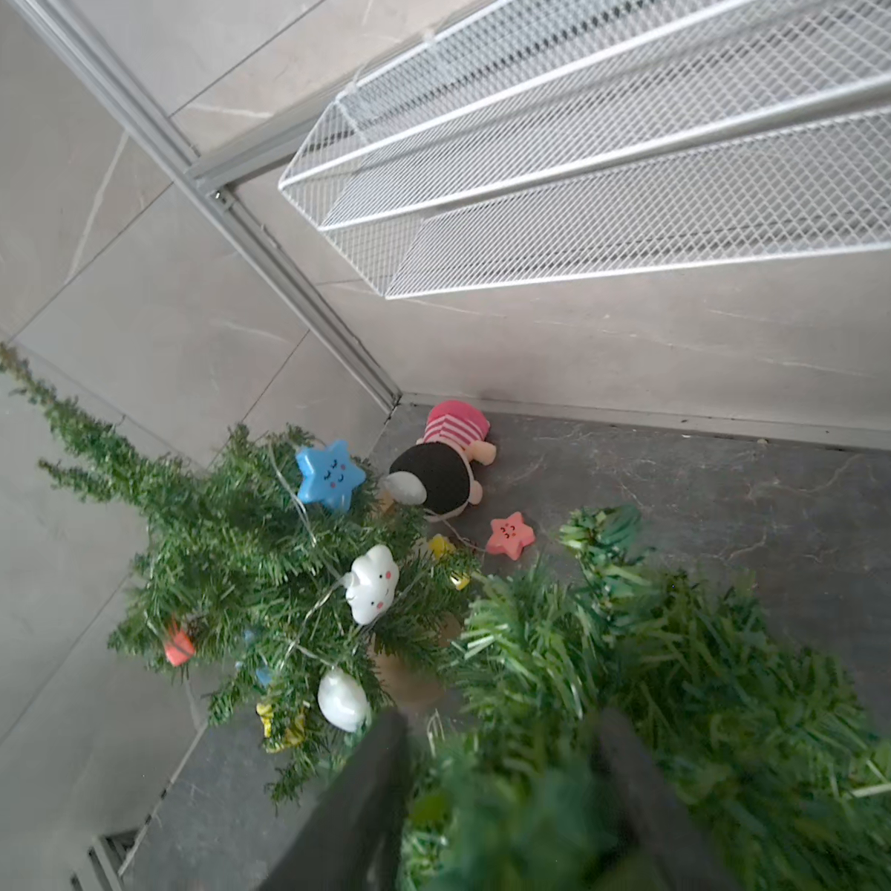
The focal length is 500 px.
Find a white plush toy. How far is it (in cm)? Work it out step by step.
Position in the image: (372, 577)
Edge pixels: (355, 560), (387, 606)
Size in the image = sqrt((387 - 355)**2 + (606 - 560)**2) = 56 px
Physical size ~ 4.1 cm
Distance = focal length * physical size / size in the image = 500 * 4.1 / 56 = 36.6 cm
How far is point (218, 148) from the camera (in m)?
0.60
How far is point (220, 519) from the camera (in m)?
0.37
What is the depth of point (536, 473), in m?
0.66
